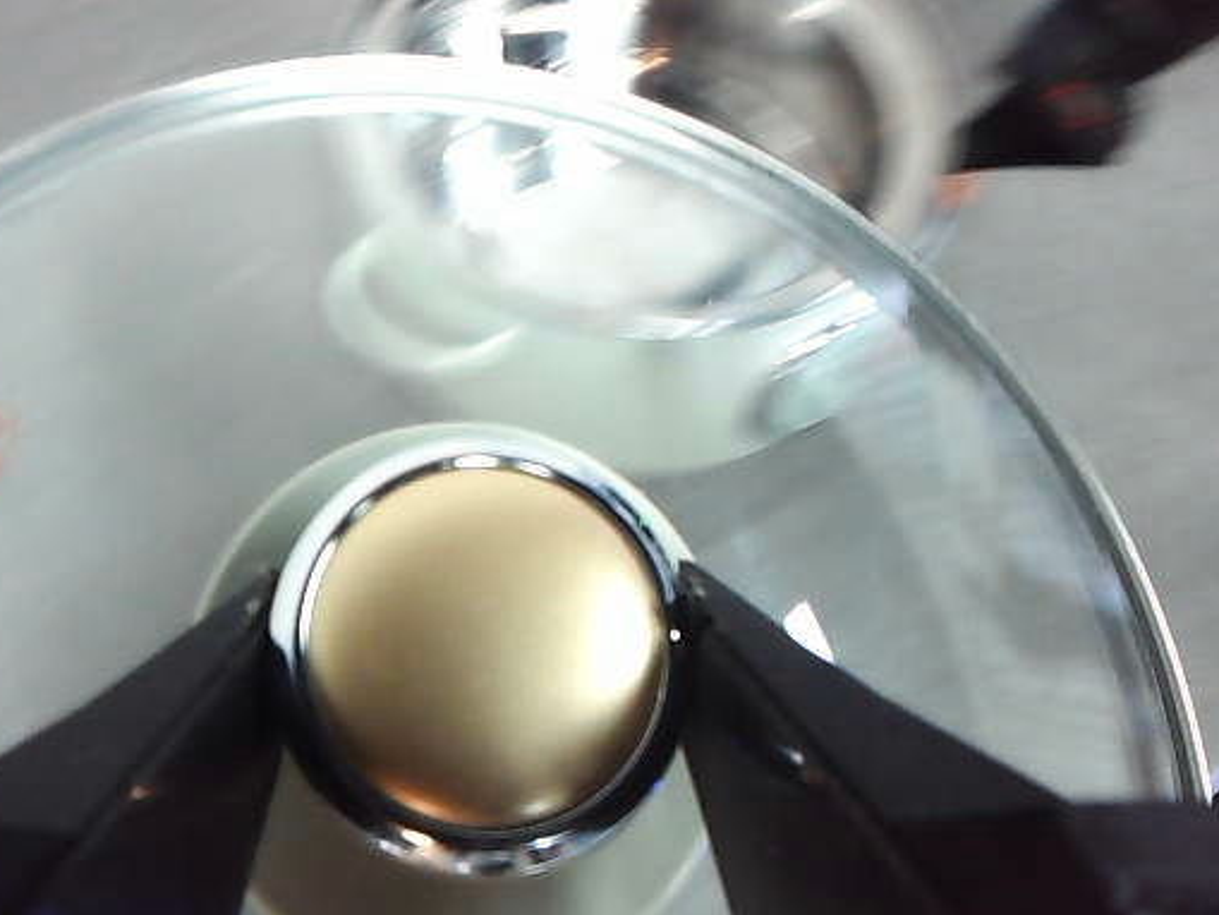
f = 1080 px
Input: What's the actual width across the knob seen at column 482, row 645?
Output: 4.5 centimetres
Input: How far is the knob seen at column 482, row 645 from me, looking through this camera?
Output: 10.6 centimetres
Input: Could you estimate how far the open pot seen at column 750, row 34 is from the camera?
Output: 50.5 centimetres
